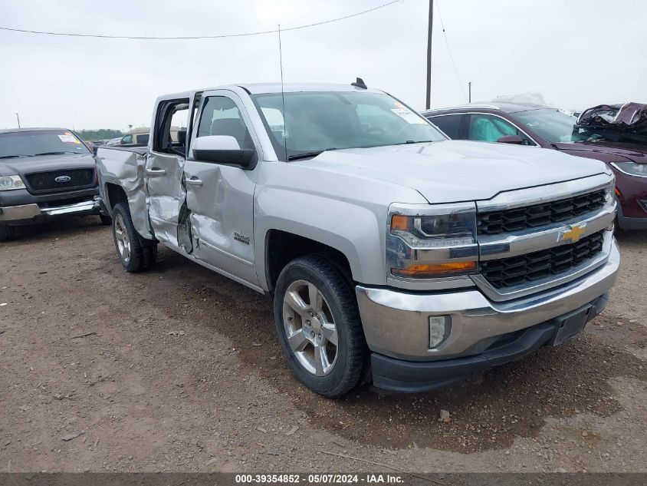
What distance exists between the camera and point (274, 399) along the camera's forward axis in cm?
311

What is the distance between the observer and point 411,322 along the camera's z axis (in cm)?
239

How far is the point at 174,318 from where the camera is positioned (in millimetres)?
4495

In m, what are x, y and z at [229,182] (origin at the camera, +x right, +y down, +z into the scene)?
(-0.65, -0.42, 3.59)

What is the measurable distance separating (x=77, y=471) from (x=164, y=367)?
1071 millimetres

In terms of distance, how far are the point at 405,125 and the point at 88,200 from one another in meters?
6.80

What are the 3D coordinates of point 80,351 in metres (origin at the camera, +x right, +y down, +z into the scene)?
(-1.86, 0.83, 3.95)

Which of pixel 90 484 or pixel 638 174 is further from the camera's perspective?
pixel 638 174

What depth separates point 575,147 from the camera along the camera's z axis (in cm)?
608

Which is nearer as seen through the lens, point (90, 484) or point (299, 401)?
point (90, 484)

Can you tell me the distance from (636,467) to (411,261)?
1.41m

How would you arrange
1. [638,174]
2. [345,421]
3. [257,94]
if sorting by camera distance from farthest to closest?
[638,174] > [257,94] > [345,421]

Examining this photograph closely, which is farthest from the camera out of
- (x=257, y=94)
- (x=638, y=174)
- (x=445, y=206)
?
(x=638, y=174)

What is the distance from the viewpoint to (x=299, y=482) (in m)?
2.44

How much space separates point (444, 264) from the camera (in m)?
2.37

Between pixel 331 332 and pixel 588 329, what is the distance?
82.5 inches

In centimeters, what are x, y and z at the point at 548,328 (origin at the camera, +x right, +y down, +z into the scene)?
(113, 43, 261)

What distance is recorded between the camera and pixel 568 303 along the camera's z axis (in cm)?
267

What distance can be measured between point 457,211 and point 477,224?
0.12 metres

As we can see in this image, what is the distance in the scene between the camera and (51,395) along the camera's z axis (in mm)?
3315

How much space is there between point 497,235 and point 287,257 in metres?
1.43

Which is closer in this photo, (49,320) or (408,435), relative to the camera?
(408,435)

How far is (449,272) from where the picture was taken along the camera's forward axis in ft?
7.83
